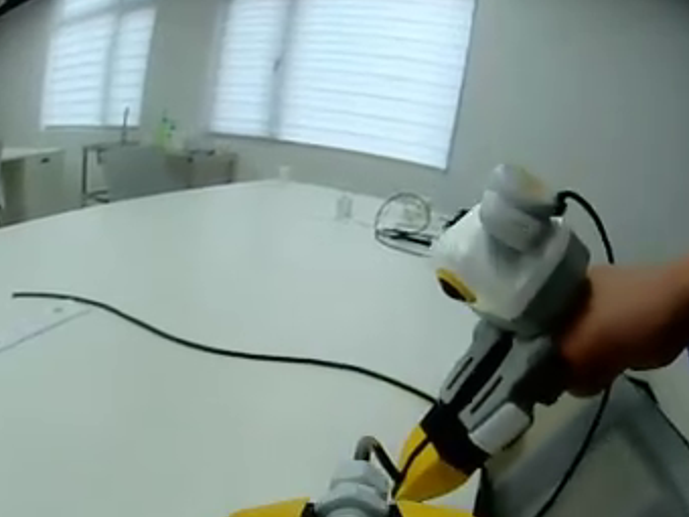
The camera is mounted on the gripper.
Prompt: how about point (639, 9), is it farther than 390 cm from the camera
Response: No.

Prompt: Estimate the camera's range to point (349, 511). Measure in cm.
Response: 10.5

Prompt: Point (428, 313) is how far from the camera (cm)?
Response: 76.7

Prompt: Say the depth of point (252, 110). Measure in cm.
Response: 284.2

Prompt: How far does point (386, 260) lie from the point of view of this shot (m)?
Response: 1.055

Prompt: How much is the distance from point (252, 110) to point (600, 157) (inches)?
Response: 88.4

